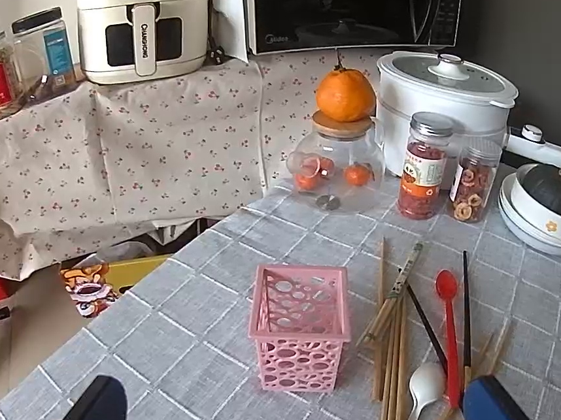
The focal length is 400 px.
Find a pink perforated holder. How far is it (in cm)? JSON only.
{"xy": [298, 319], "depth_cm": 35.4}
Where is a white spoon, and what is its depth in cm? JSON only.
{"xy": [429, 378], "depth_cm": 36.3}
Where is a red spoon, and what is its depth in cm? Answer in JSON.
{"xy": [447, 287], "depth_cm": 45.6}
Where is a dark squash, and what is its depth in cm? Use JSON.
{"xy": [552, 186], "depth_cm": 46.2}
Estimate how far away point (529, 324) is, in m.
0.421
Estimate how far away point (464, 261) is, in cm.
49.4
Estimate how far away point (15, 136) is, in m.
0.528
